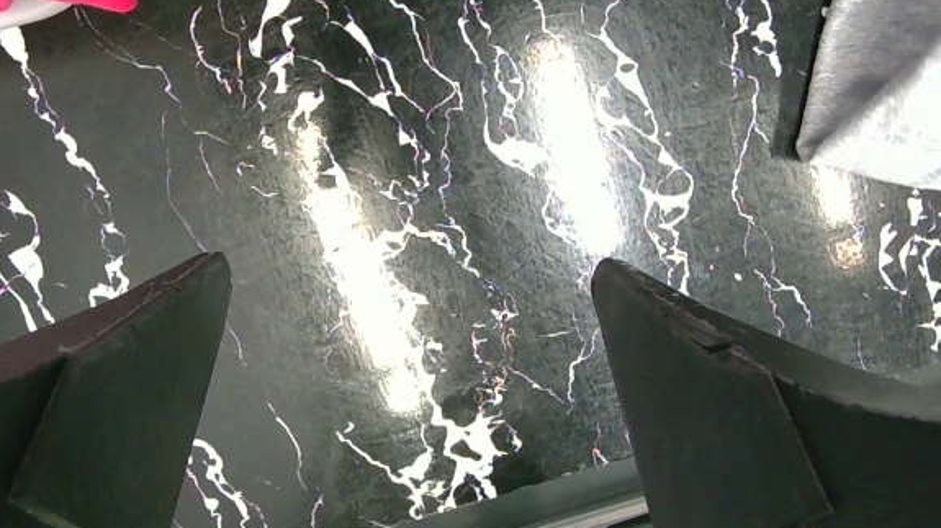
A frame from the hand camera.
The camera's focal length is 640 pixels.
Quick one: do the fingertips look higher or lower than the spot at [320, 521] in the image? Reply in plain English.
The fingertips are higher in the image.
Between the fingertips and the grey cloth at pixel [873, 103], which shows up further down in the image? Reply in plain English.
The fingertips are further down in the image.
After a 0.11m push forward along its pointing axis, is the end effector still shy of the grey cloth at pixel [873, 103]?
Yes.
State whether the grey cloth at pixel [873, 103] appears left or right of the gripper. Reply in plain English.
Relative to my fingers, the grey cloth at pixel [873, 103] is on my right.
